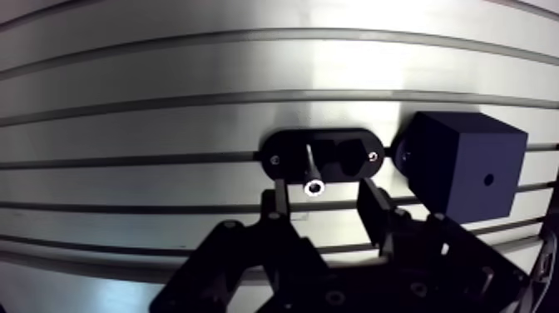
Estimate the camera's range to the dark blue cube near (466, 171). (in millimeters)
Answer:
199
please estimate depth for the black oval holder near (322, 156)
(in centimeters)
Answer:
25.8
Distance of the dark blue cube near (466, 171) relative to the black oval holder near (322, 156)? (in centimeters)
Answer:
11.6
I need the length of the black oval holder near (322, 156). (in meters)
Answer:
0.104
